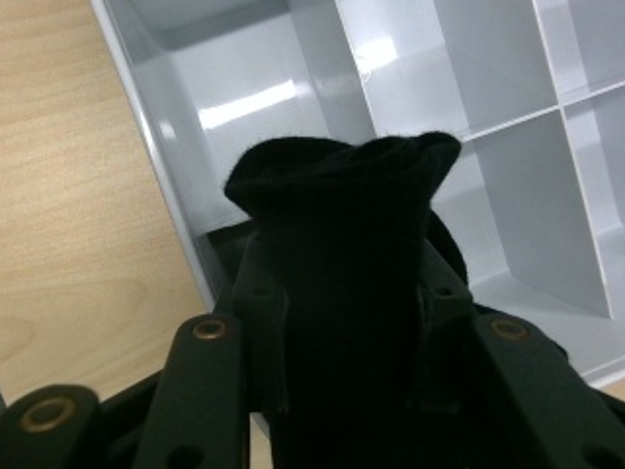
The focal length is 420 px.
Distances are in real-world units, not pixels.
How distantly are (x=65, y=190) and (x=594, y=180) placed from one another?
23.7 centimetres

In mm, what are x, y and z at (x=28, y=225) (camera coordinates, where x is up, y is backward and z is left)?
(4, -164, 115)

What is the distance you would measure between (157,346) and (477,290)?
0.15m

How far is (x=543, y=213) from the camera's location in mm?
165

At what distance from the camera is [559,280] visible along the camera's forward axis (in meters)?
0.17

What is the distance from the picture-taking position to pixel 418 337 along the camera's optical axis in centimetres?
8.2

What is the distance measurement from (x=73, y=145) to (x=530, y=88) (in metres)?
0.17

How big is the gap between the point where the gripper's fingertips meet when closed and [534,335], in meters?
0.05

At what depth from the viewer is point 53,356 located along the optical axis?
0.17 meters

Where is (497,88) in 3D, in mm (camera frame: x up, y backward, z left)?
(56, -164, -70)

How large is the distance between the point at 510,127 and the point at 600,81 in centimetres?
6.5

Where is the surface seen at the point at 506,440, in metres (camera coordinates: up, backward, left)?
(-0.028, -0.058, -0.026)

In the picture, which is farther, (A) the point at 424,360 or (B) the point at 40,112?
(B) the point at 40,112

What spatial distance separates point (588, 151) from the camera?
203mm

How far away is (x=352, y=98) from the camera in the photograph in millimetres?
138

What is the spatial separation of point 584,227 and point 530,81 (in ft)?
0.17

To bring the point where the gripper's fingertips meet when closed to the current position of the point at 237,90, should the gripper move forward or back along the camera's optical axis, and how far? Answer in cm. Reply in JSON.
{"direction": "forward", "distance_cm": 5.9}

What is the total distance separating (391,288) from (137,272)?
0.13m

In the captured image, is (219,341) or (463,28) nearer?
(219,341)

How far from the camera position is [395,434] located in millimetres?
87

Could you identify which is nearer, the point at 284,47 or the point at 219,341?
the point at 219,341

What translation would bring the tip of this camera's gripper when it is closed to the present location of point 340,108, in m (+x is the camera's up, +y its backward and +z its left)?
(0.052, -0.041, -0.005)

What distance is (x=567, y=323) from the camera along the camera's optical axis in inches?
6.23

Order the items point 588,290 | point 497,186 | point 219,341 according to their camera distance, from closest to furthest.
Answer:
1. point 219,341
2. point 588,290
3. point 497,186

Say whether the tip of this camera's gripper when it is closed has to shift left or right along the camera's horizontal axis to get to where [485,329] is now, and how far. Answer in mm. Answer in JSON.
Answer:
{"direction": "right", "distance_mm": 24}

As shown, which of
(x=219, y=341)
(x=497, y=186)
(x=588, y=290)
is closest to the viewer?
(x=219, y=341)

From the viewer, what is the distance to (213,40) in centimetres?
16.8
